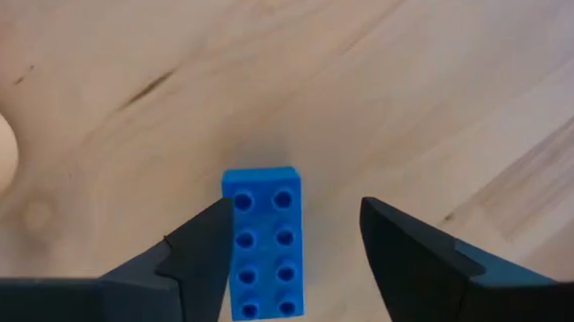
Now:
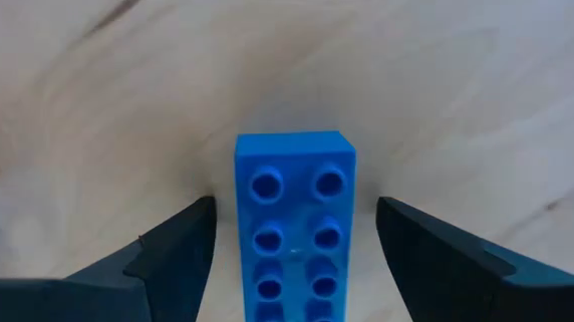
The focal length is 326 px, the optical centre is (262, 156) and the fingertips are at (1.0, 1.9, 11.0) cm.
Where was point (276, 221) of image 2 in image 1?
[250, 226]
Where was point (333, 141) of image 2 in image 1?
[283, 171]
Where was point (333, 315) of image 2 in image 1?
[294, 297]
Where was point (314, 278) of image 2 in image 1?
[278, 267]
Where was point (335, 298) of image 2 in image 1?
[293, 283]
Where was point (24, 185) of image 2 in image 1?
[71, 209]
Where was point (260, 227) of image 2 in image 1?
[240, 230]
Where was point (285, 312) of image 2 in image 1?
[259, 295]
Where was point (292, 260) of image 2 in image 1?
[262, 254]
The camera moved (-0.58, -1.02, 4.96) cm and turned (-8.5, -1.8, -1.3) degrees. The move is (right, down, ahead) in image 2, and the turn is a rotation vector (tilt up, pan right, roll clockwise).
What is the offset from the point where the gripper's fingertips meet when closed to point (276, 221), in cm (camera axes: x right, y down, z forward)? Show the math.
In image 1: (250, 226)
Lens distortion: small
Corrected for the turn = (250, 226) rotated by (8.5, 1.8, 1.3) degrees = (259, 176)
Shift in y = 176 - 221 = -45 px
Pixels from centre = 176 - 156 = 20 px
Depth = (focal length * move down - pixels from centre * move ahead) / shift = (326 * (-1.02) - 20 * 4.96) / (-45) = (-332.52 - 99.2) / (-45) = -431.72 / (-45) = 9.6 cm
Right of the camera = (x - centre x) * depth / focal length = (276 - 262) * 9.6 / 326 = 0.4 cm
Down from the camera = (y - centre y) * depth / focal length = (221 - 156) * 9.6 / 326 = 1.9 cm
Offset = (right, down, depth) - fingertips = (0.4, 1.9, 9.6) - (1.0, 1.9, 11.0) = (-0.6, 0.0, -1.4) cm
Between the fingers? yes
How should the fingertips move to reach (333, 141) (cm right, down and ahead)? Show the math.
In image 1: (283, 171)
Lens distortion: small
Corrected for the turn = (283, 171) rotated by (8.5, 1.8, 1.3) degrees = (294, 123)
Shift in x = 294 - 333 = -39 px
Pixels from centre = 294 - 262 = 32 px
Depth = (focal length * move right - pixels from centre * move ahead) / shift = (326 * (-0.58) - 32 * 4.96) / (-39) = (-189.08 - 158.72) / (-39) = -347.8 / (-39) = 8.9 cm
Right of the camera = (x - centre x) * depth / focal length = (333 - 262) * 8.9 / 326 = 1.9 cm
Down from the camera = (y - centre y) * depth / focal length = (141 - 156) * 8.9 / 326 = -0.4 cm
Offset = (right, down, depth) - fingertips = (1.9, -0.4, 8.9) - (1.0, 1.9, 11.0) = (0.9, -2.3, -2.1) cm
Between the fingers? no
